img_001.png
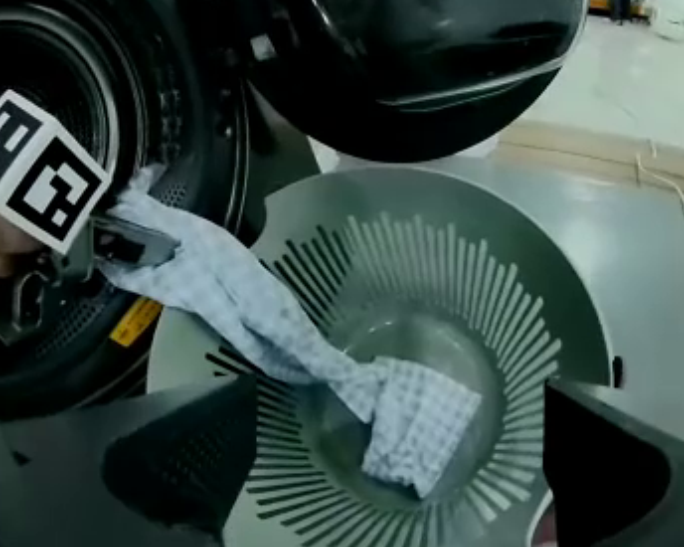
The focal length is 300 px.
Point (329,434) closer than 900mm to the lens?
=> yes
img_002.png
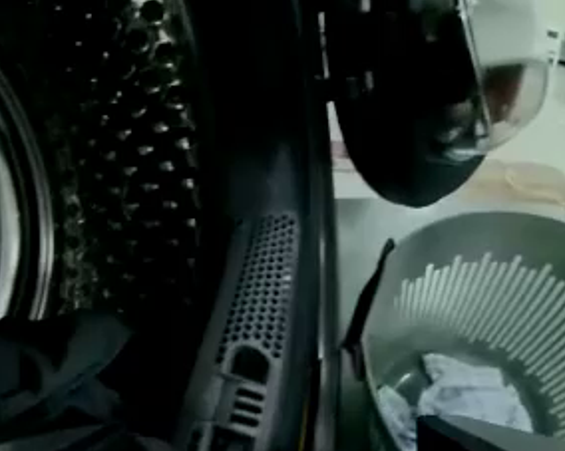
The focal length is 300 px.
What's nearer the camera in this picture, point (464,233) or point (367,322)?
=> point (367,322)
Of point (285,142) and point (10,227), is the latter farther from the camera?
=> yes
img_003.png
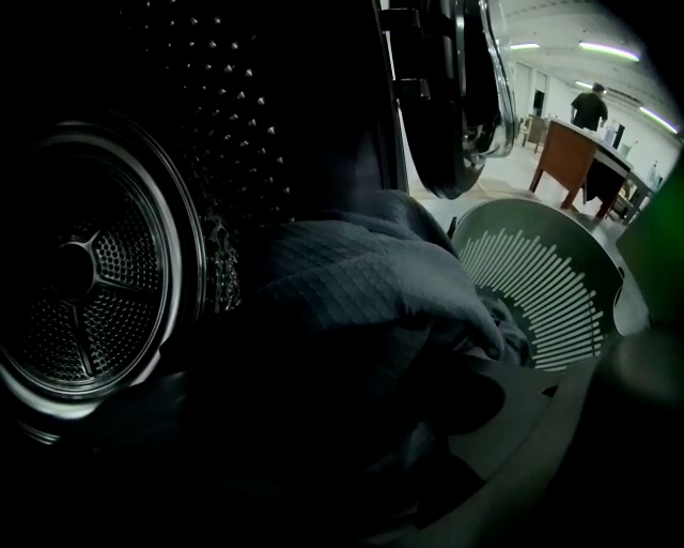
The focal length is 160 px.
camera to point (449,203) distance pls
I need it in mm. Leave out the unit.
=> 622
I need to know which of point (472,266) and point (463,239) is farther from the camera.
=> point (472,266)
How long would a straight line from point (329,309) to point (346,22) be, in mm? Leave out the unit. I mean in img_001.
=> 368
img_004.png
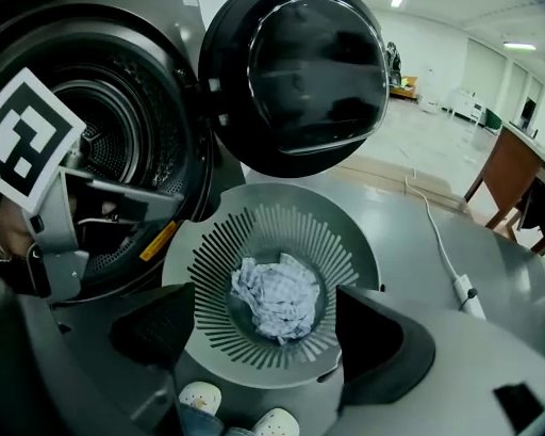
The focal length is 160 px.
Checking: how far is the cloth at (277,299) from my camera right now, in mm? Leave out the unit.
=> 383
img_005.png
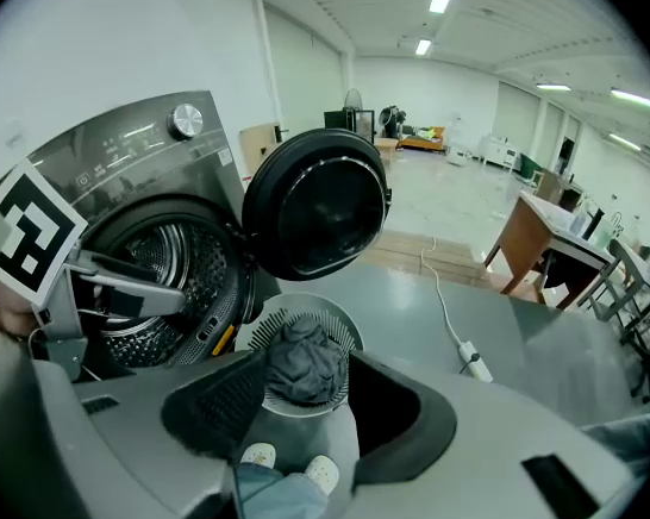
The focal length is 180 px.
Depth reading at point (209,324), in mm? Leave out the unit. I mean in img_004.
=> 277
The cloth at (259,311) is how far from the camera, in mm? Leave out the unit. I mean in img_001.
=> 294
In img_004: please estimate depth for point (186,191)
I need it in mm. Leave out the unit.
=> 322
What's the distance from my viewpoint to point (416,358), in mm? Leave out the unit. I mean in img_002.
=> 440
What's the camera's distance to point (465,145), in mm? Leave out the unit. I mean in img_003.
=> 149
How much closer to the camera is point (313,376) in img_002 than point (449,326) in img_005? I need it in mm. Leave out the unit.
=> 504
